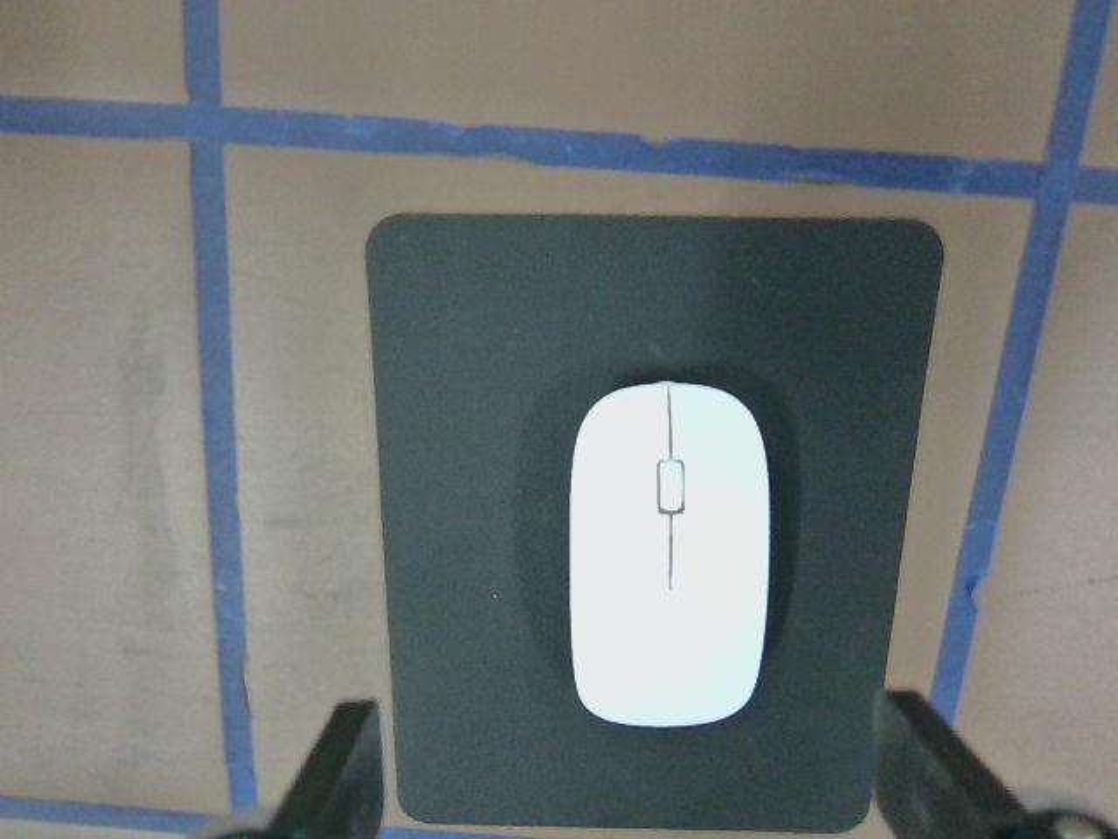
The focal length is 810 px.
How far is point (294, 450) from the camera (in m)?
0.25
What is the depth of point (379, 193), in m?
0.23
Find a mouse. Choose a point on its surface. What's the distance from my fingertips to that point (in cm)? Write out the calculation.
Where the fingertips would meet: pixel (624, 717), depth: about 16.0 cm
Mouse: pixel (669, 467), depth: about 22.7 cm
Ahead = object depth - fingertip depth = 22.7 - 16.0 = 6.7 cm
Right of the fingertips: about 1.7 cm
Down from the fingertips: about -4.5 cm
Distance = sqrt(ahead^2 + right^2 + down^2) = sqrt(6.7^2 + 1.7^2 + (-4.5)^2) = 8.2 cm
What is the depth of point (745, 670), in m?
0.24
